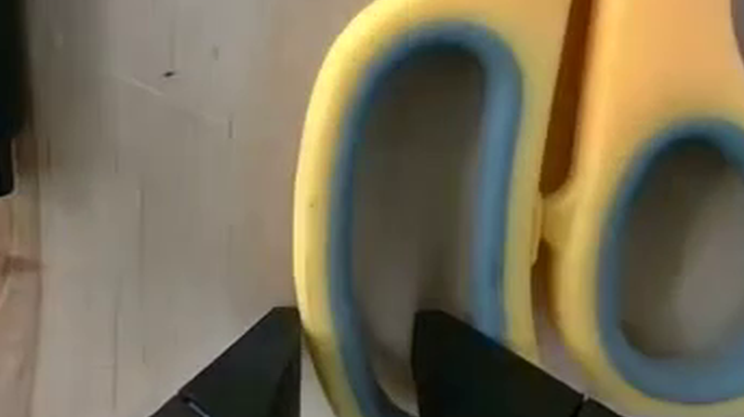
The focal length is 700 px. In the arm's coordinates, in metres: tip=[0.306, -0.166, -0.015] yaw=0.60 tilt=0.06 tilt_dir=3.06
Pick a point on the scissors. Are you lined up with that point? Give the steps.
Scissors: at (667, 96)
Spot straight below the gripper: (374, 343)
Offset right in the picture: about 0.037 m
Offset up in the picture: about 0.039 m
Picture right, in the arm's axes = (cos(yaw), sin(yaw)) = (cos(0.60), sin(0.60)) = (0.825, 0.565)
Picture up, in the arm's axes = (-sin(yaw), cos(yaw)) = (-0.565, 0.825)
Move = offset right * picture right + offset up * picture up = 0.037 * (0.825, 0.565) + 0.039 * (-0.565, 0.825) = (0.008, 0.053) m
Goal = tip + move = (0.306, -0.166) + (0.008, 0.053) = (0.314, -0.113) m
Distance to move = sqrt(0.008^2 + 0.053^2) = 0.054 m
Lined up (within 0.02 m)? 0.054 >= 0.02, so no
